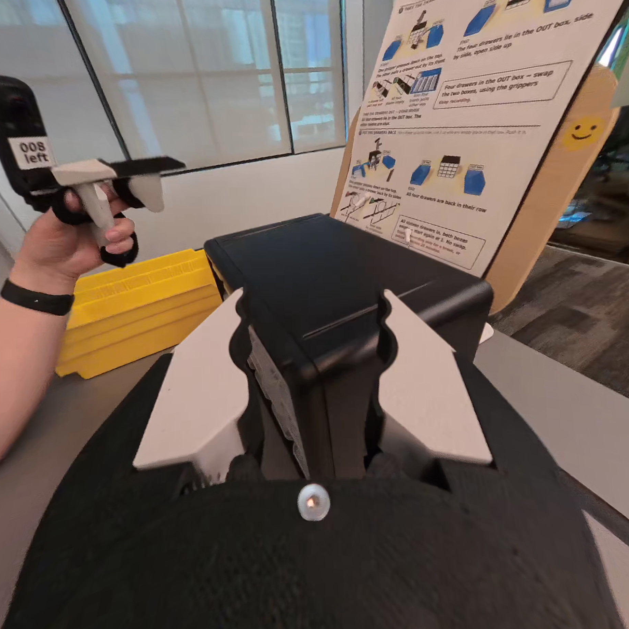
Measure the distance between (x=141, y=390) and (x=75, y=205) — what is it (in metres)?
0.311

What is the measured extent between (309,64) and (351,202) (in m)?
3.232

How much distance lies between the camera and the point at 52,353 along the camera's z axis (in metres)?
0.362

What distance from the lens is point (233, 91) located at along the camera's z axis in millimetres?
2503

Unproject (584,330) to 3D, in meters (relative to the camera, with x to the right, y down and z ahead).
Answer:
(1.408, 0.083, 1.419)

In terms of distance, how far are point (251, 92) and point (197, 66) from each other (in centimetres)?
47.9

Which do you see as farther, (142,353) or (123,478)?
(142,353)

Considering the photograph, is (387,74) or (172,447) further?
(387,74)

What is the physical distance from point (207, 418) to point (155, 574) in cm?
3.1

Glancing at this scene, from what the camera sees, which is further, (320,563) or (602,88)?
(602,88)

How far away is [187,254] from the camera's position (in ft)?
2.066

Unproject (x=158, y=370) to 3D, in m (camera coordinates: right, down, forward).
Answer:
(-0.047, 0.017, 0.084)

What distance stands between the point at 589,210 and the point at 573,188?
122.61 inches

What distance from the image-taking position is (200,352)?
0.091 meters

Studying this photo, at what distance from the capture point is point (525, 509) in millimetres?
53

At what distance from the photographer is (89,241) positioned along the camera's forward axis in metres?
0.339

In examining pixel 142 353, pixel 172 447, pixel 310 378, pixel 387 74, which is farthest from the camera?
pixel 142 353

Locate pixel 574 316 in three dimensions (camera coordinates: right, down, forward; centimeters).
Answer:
(144.6, 1.1, 151.3)

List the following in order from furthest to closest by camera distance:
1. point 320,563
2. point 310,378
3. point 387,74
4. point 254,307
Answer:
point 387,74 → point 254,307 → point 310,378 → point 320,563

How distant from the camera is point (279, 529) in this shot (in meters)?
0.047

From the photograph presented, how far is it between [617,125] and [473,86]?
525.0cm

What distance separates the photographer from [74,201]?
278mm

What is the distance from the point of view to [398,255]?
24.6 cm
